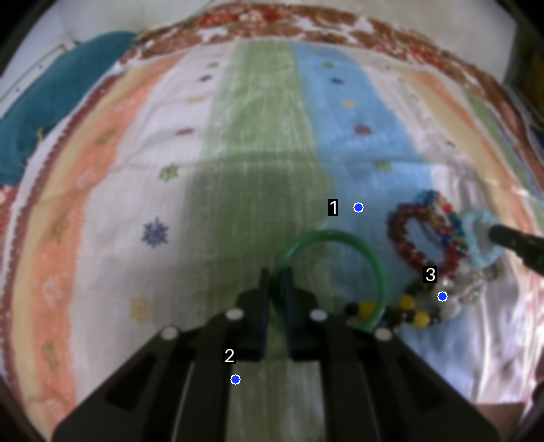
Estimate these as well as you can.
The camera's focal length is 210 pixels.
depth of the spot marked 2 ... 95 mm
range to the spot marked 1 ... 152 mm
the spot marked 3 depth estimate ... 107 mm
